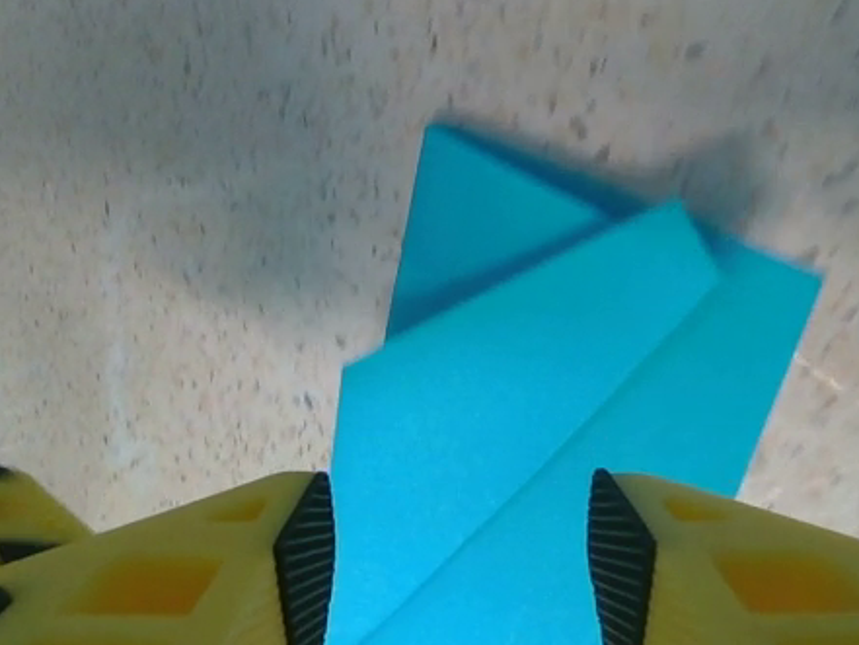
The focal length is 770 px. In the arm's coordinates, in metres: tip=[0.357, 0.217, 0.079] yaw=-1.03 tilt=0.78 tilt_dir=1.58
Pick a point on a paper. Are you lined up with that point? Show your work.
Paper: at (575, 330)
Going straight down, the gripper lands at: (697, 379)
Offset right in the picture ≈ -0.022 m
Offset up in the picture ≈ 0.008 m
Picture right, in the arm's axes = (cos(yaw), sin(yaw)) = (cos(-1.03), sin(-1.03)) = (0.515, -0.857)
Picture up, in the arm's axes = (-sin(yaw), cos(yaw)) = (0.857, 0.515)
Move = offset right * picture right + offset up * picture up = -0.022 * (0.515, -0.857) + 0.008 * (0.857, 0.515) = (-0.004, 0.023) m
Goal = tip + move = (0.357, 0.217) + (-0.004, 0.023) = (0.353, 0.240) m
Distance to move = sqrt((-0.004)^2 + 0.023^2) = 0.023 m
Lined up (within 0.02 m)? 0.023 >= 0.02, so no
